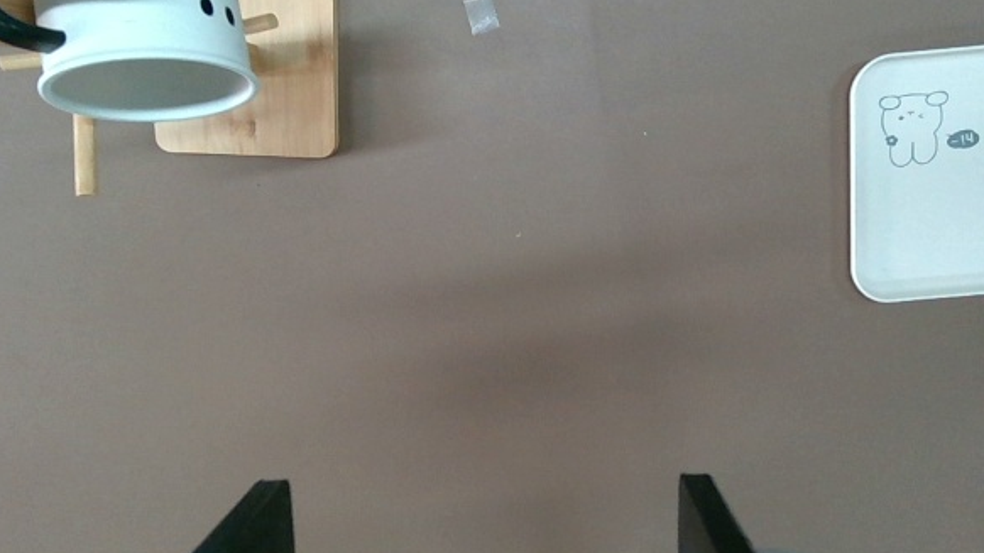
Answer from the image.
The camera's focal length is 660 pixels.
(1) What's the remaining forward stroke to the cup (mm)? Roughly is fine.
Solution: Still 137 millimeters.
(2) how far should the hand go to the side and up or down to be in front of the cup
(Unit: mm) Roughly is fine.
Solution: Adjust 164 millimeters left and 155 millimeters up.
